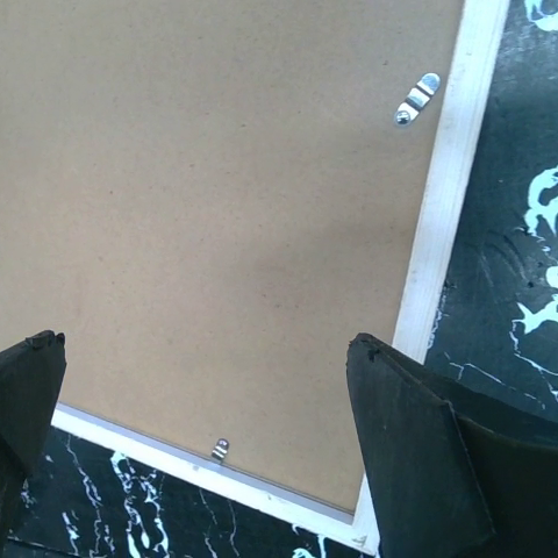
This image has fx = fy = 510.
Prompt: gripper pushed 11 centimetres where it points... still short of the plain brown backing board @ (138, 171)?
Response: yes

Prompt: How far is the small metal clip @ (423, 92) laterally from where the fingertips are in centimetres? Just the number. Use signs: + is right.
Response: +9.1

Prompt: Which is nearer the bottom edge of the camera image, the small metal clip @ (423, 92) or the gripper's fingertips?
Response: the gripper's fingertips

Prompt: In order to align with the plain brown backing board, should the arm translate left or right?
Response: left

